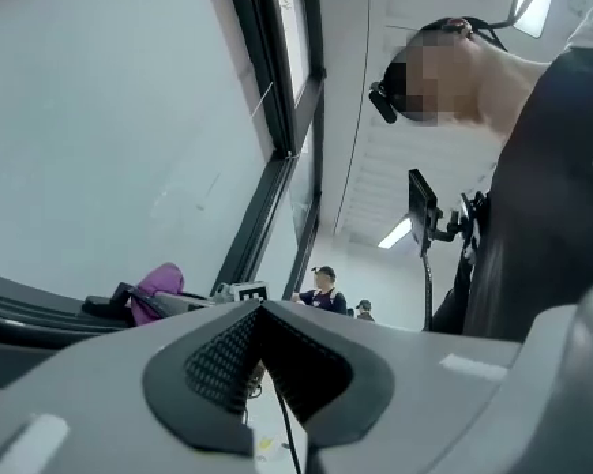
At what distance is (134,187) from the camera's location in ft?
0.949

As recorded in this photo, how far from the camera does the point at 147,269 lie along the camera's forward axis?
37.6cm

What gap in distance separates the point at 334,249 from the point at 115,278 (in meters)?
3.480

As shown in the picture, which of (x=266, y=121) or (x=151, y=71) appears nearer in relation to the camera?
(x=151, y=71)

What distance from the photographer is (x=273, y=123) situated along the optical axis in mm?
713

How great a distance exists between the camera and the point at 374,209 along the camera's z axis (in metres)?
2.905

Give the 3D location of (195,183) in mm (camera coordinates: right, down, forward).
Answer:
(-250, -131, 459)

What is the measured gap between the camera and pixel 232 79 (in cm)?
45.0

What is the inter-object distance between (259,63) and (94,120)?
51.8 centimetres

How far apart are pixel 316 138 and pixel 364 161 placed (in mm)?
630

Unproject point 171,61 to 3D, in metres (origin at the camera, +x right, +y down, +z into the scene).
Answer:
(-0.227, -0.330, 0.255)

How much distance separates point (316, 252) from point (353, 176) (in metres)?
1.582

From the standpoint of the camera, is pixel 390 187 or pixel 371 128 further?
pixel 390 187

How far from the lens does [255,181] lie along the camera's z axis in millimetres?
797

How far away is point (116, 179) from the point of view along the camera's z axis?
0.248 meters

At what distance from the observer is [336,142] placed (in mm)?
1970

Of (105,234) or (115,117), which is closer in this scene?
(115,117)

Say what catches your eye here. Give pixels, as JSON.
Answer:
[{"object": "cloth", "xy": [164, 277]}]
